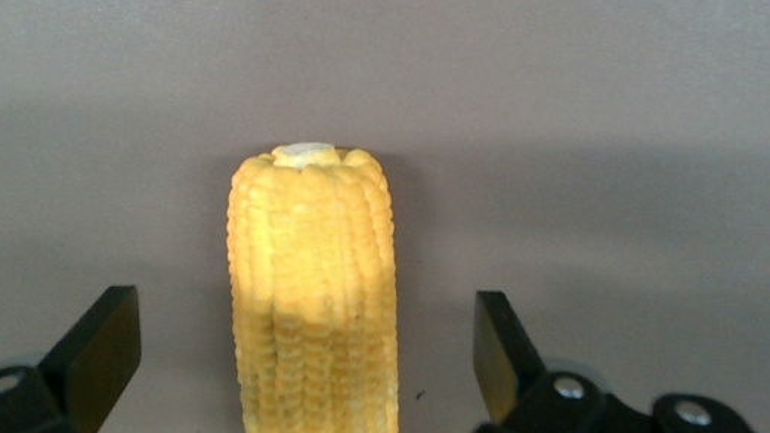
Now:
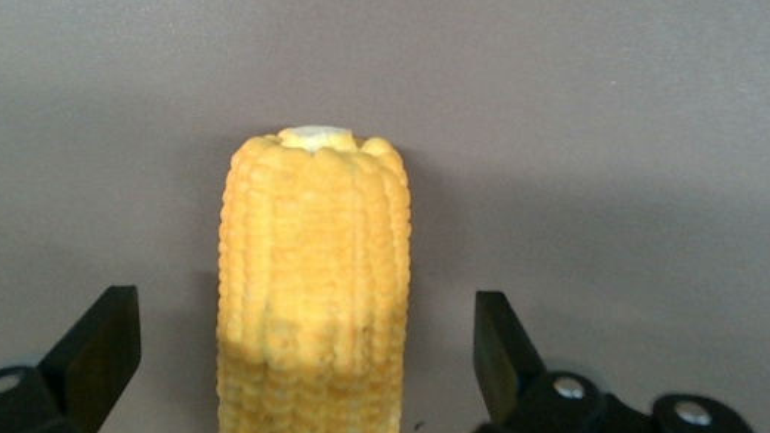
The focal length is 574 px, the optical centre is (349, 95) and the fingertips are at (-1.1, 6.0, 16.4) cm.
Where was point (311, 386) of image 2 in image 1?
[315, 369]
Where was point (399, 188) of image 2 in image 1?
[379, 193]
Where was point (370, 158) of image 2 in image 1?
[350, 170]
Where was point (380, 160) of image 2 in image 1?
[360, 170]
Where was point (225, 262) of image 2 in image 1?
[234, 269]
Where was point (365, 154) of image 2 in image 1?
[346, 166]
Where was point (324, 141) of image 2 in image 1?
[309, 158]
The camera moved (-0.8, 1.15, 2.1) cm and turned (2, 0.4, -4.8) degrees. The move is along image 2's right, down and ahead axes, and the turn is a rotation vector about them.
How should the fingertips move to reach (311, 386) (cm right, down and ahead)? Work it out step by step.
Same point in image 1: (315, 369)
Lens distortion: small
Corrected for the turn = (315, 369) rotated by (-2, -0.4, 4.8) degrees = (286, 390)
Shift in x = 286 - 311 = -25 px
Pixels from centre = 286 - 349 = -63 px
Depth = (focal length * move right - pixels from centre * move ahead) / shift = (574 * (-0.8) - (-63) * 2.1) / (-25) = (-459.2 - (-132.3)) / (-25) = -326.9 / (-25) = 13.1 cm
Right of the camera = (x - centre x) * depth / focal length = (311 - 349) * 13.1 / 574 = -0.9 cm
Down from the camera = (y - centre y) * depth / focal length = (386 - 95) * 13.1 / 574 = 6.6 cm
From the fingertips = (right, down, depth) - fingertips = (-0.9, 6.6, 13.1) - (-1.1, 6.0, 16.4) = (0.2, 0.6, -3.3) cm
Between the fingers? maybe
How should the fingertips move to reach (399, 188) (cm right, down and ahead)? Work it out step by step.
Same point in image 1: (379, 193)
Lens distortion: small
Corrected for the turn = (379, 193) rotated by (-2, -0.4, 4.8) degrees = (366, 216)
Shift in x = 366 - 399 = -33 px
Pixels from centre = 366 - 349 = 17 px
Depth = (focal length * move right - pixels from centre * move ahead) / shift = (574 * (-0.8) - 17 * 2.1) / (-33) = (-459.2 - 35.7) / (-33) = -494.9 / (-33) = 15.0 cm
Right of the camera = (x - centre x) * depth / focal length = (399 - 349) * 15.0 / 574 = 1.3 cm
Down from the camera = (y - centre y) * depth / focal length = (188 - 95) * 15.0 / 574 = 2.4 cm
From the fingertips = (right, down, depth) - fingertips = (1.3, 2.4, 15.0) - (-1.1, 6.0, 16.4) = (2.4, -3.6, -1.4) cm
Between the fingers? no
